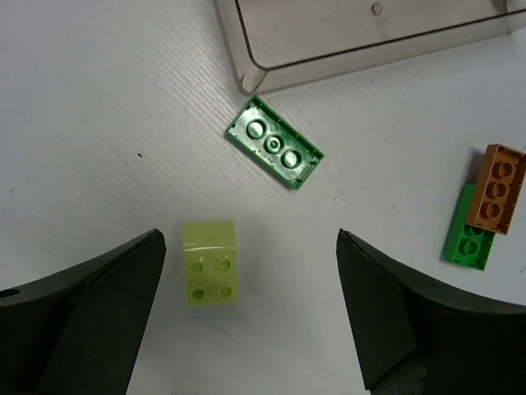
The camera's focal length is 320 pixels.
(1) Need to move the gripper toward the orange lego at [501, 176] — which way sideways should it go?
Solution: right
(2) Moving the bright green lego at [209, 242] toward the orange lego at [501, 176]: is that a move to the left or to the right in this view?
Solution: right
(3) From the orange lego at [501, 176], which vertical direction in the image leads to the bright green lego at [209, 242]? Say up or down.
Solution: down
